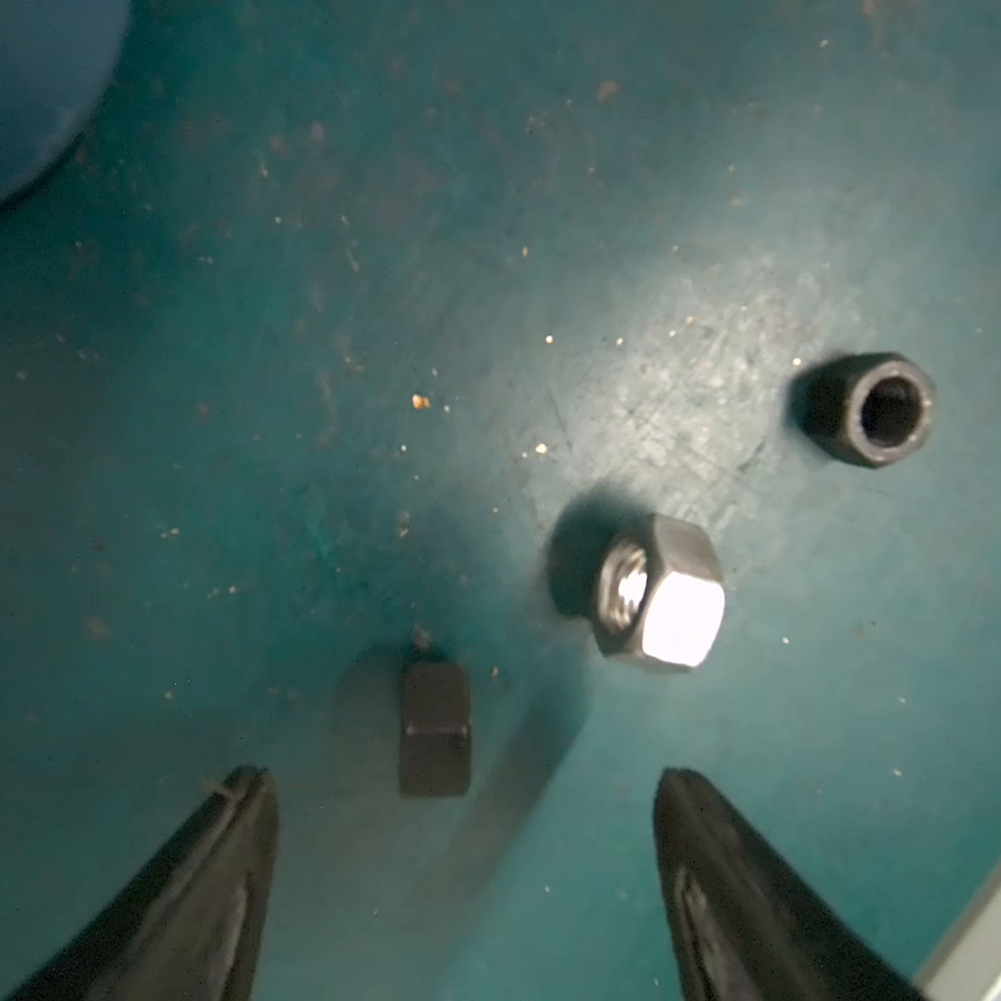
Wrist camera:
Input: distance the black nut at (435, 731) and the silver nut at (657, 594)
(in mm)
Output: Looks like 42 mm.
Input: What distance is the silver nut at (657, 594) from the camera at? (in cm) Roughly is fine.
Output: Approximately 9 cm.
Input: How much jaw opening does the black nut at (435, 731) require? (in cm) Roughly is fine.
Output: Approximately 1 cm.
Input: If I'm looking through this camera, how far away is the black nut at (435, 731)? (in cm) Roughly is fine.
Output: It's about 9 cm away.
